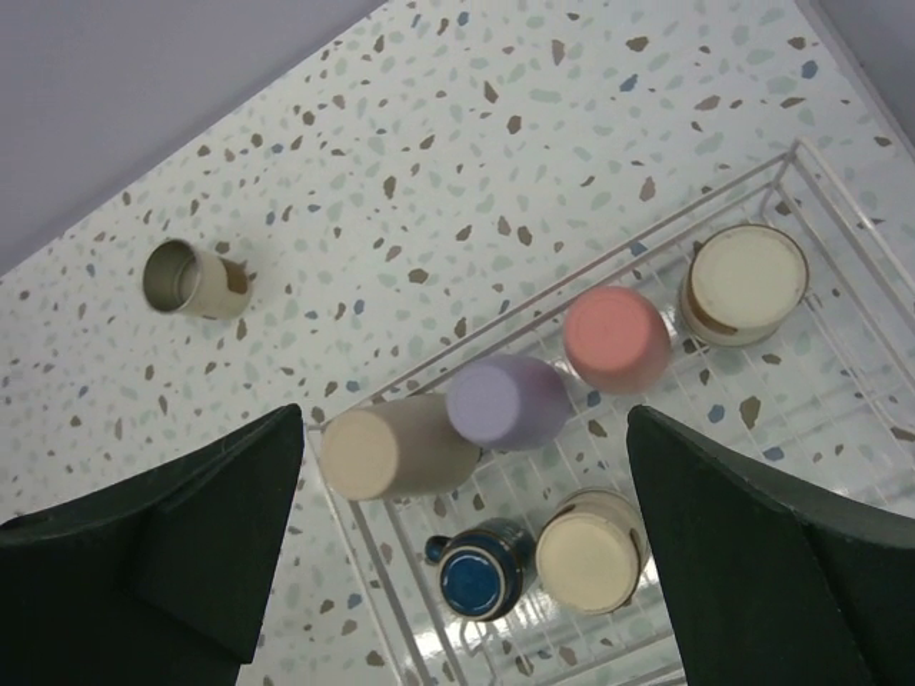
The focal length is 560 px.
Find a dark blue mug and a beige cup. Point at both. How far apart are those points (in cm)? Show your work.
Dark blue mug: at (488, 568), depth ≈ 38.4 cm
Beige cup: at (395, 449), depth ≈ 36.1 cm
Offset in the image plane ≈ 10.5 cm
Depth offset = 38.4 − 36.1 = 2.3 cm
Total distance = √(offset in the image plane² + depth offset²) = √(10.5² + 2.3²) = 10.7 cm
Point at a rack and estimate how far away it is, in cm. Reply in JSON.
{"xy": [815, 400], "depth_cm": 43.9}
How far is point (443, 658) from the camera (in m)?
0.514
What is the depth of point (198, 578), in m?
0.095
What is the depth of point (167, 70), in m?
0.594
